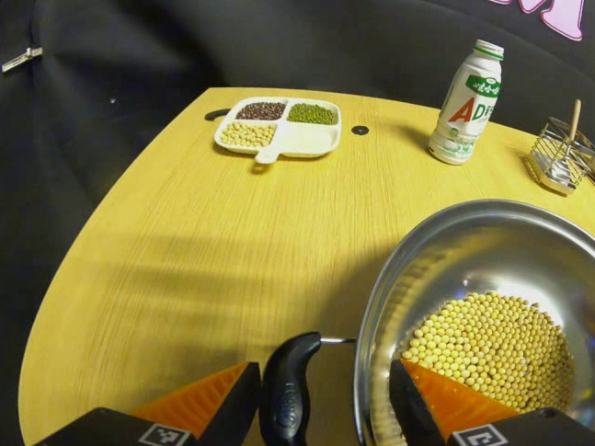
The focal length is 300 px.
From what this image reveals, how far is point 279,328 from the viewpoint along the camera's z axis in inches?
7.69

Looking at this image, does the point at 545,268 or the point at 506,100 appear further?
the point at 506,100

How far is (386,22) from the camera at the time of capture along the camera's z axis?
43.2 cm

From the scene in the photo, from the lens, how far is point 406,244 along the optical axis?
0.543 ft

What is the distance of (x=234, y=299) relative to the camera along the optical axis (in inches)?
8.27

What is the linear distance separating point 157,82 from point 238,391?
646 mm

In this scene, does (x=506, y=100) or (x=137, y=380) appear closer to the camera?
(x=137, y=380)

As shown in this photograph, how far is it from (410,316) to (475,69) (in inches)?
12.65

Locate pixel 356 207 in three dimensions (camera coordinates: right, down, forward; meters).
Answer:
(0.059, -0.018, 0.291)

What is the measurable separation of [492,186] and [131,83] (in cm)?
70.8

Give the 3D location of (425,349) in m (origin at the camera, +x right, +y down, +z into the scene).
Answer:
(0.093, 0.107, 0.184)

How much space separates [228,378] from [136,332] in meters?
0.109

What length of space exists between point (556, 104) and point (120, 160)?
111.9 cm

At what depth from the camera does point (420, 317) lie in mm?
202

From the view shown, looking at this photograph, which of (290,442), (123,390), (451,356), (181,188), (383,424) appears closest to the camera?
(290,442)

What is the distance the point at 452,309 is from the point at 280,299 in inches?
5.55

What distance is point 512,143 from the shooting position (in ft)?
1.454

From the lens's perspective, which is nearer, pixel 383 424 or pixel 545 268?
pixel 383 424

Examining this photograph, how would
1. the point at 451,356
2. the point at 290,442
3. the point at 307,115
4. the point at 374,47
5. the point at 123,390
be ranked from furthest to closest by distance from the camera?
the point at 374,47, the point at 307,115, the point at 451,356, the point at 123,390, the point at 290,442

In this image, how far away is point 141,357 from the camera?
0.552 ft

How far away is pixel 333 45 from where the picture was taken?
0.481m

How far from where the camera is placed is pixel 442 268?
0.665 feet

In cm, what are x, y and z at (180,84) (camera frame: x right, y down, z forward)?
(-25.2, -33.0, 52.3)
